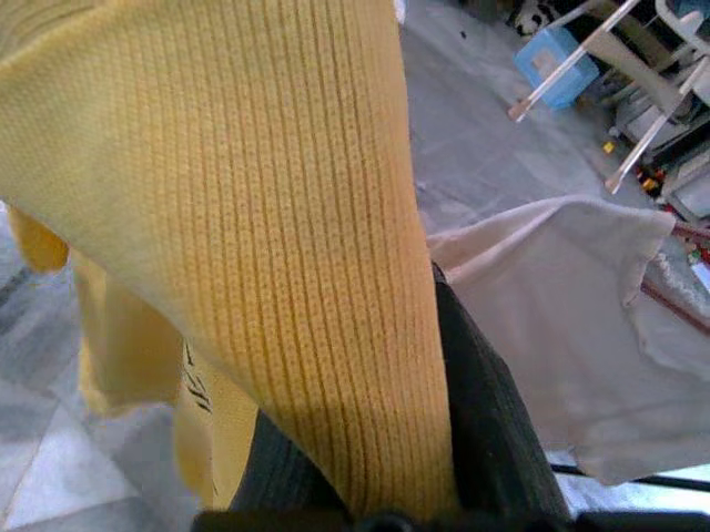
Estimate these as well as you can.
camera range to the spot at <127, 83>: 6.3 cm
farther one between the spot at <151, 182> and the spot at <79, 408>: the spot at <79, 408>
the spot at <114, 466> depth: 69.7 cm
